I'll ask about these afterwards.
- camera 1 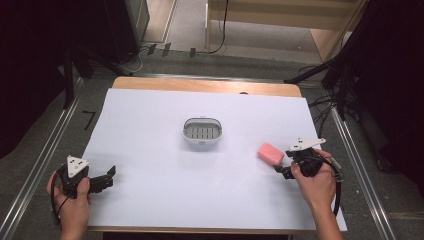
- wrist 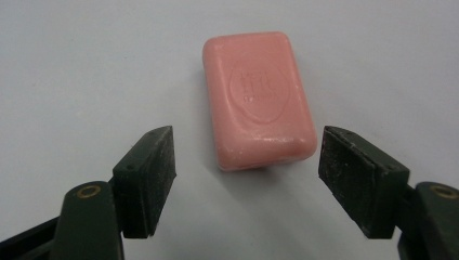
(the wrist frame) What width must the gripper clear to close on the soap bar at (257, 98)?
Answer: about 1.9 in
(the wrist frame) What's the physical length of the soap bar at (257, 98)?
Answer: about 2.9 in
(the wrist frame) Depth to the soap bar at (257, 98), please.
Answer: about 4.8 in
